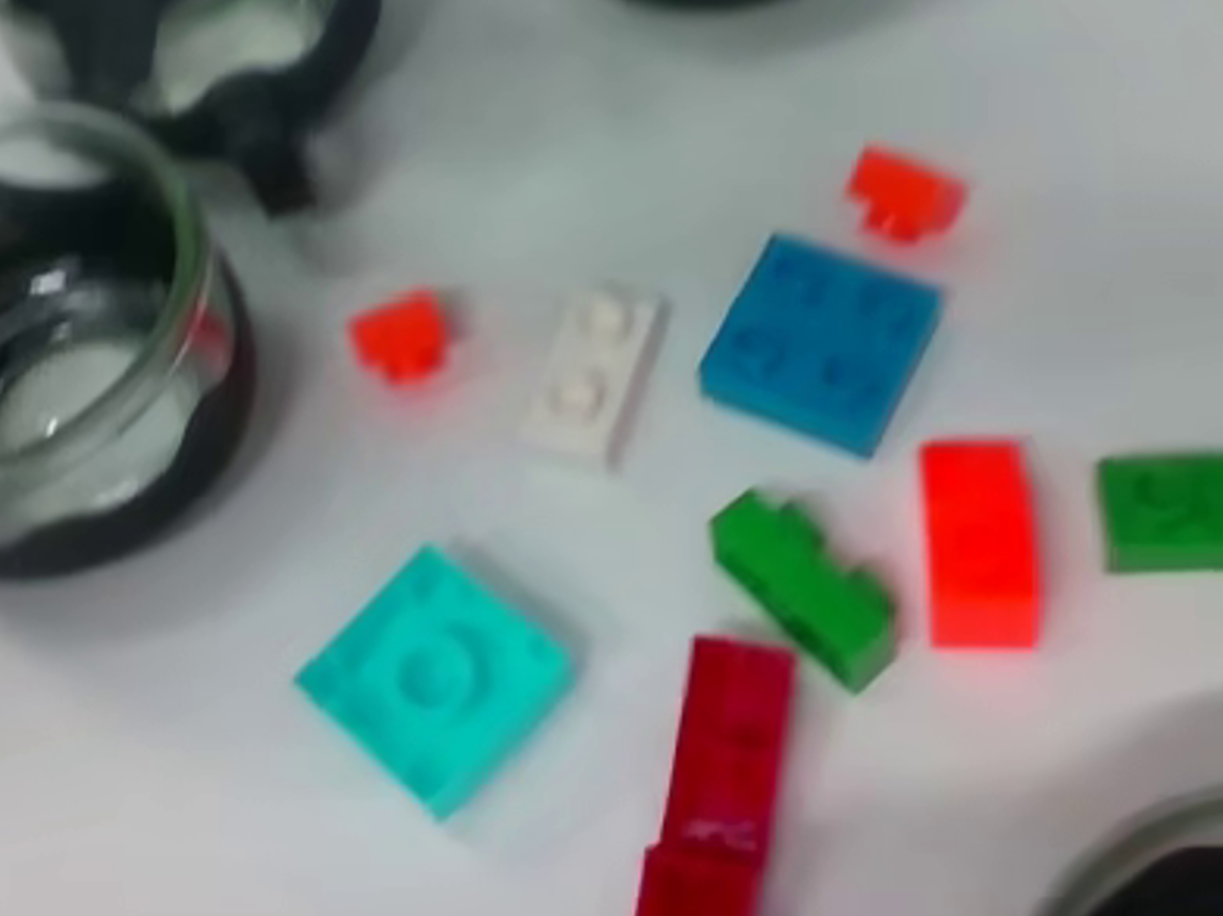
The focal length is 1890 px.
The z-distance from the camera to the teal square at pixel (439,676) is 11.5 in.
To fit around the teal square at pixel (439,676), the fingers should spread 1.3 in.
